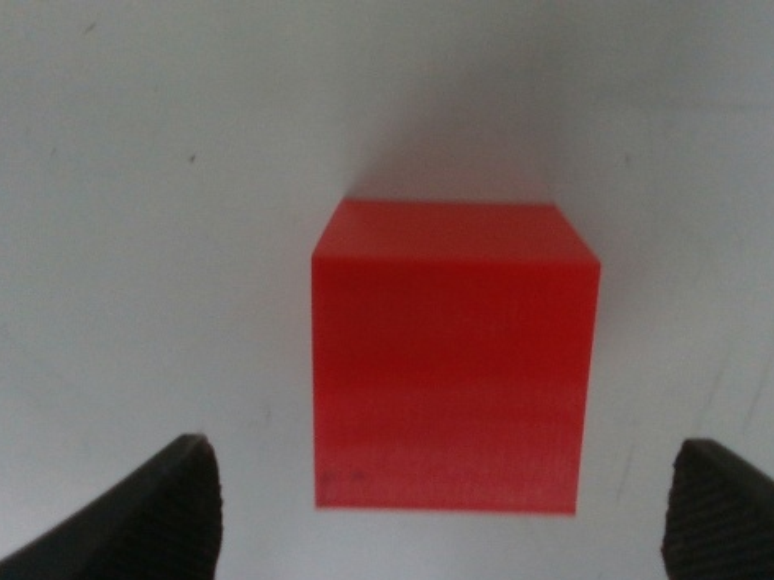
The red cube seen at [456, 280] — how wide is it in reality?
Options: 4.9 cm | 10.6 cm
4.9 cm
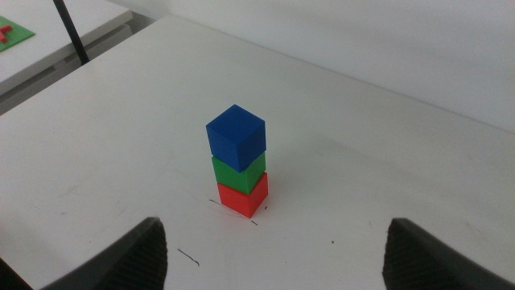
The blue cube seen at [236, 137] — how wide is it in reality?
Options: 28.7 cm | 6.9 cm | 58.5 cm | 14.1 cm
6.9 cm
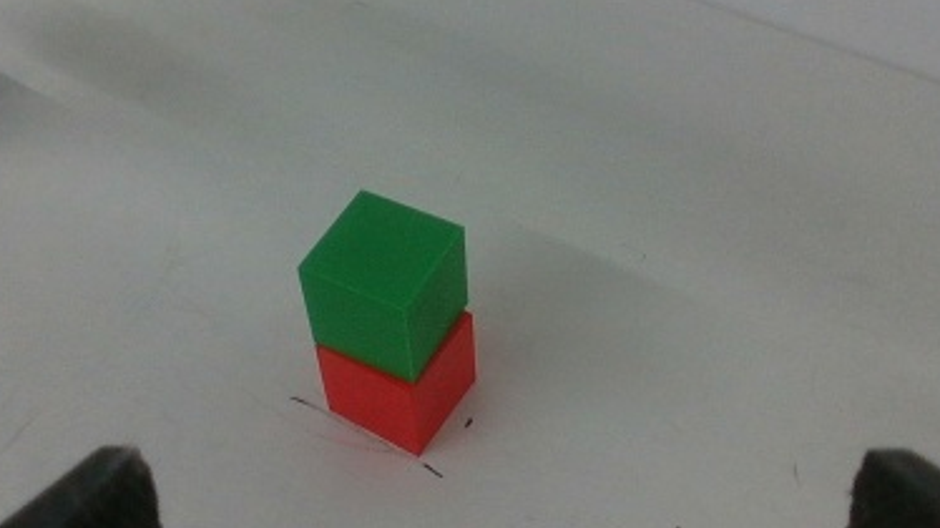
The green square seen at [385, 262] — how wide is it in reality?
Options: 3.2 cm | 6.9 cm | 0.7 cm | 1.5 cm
6.9 cm
